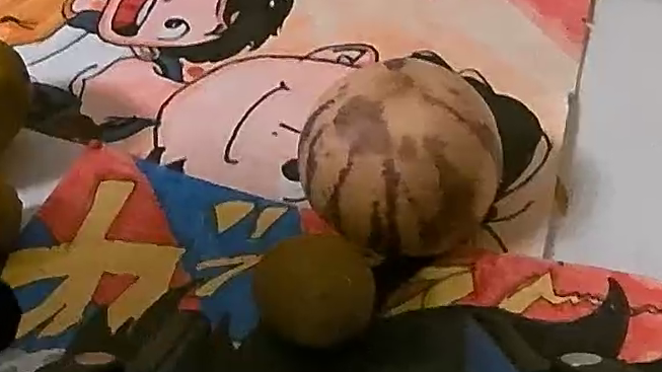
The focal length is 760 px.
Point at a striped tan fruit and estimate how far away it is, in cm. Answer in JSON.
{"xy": [402, 144], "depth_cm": 17.1}
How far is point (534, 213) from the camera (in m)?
0.201
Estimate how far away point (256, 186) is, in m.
0.218
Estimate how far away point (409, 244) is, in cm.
17.9
